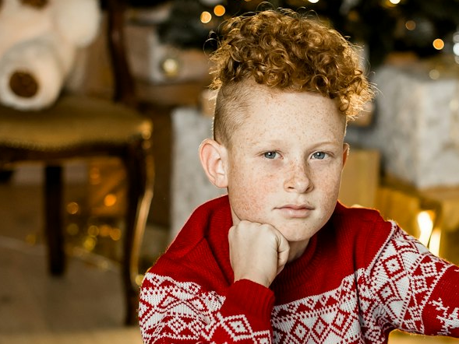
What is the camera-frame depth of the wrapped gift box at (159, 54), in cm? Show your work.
Edges: (126, 54), (207, 54)
Physical size across the line of sight ≈ 23.2 cm
Apparent size = 207 − 126 = 81 px
Focal length ≈ 1240 px
Distance = focal length × physical size ÷ apparent size = 1240 × 23.2 ÷ 81 = 355.2 cm
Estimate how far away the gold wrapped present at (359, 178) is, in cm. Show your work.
Edges: (364, 149), (356, 206)
Physical size across the line of sight ≈ 14.4 cm
Apparent size = √((364 − 356)² + (206 − 149)²) = 58 px
Distance = focal length × physical size ÷ apparent size = 1240 × 14.4 ÷ 58 = 307.9 cm
